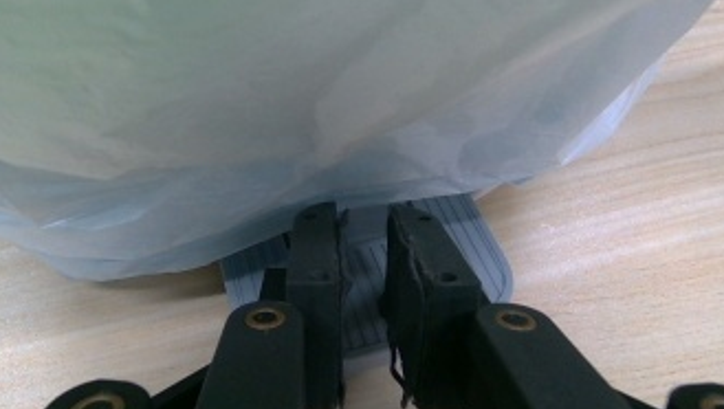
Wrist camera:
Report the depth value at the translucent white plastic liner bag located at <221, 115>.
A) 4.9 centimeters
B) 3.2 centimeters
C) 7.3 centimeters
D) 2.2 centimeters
C
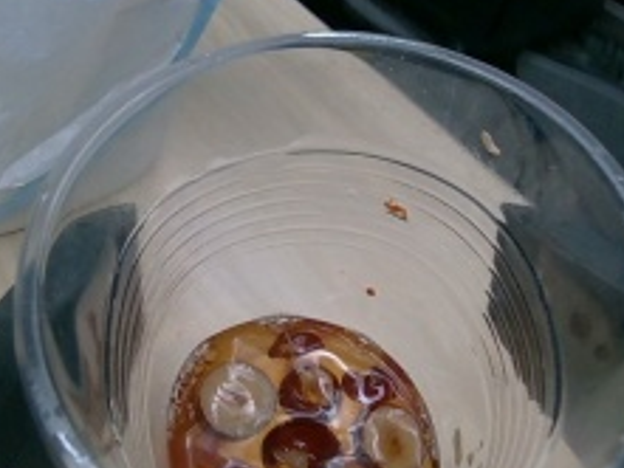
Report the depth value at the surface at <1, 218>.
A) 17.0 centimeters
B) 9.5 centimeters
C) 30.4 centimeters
C
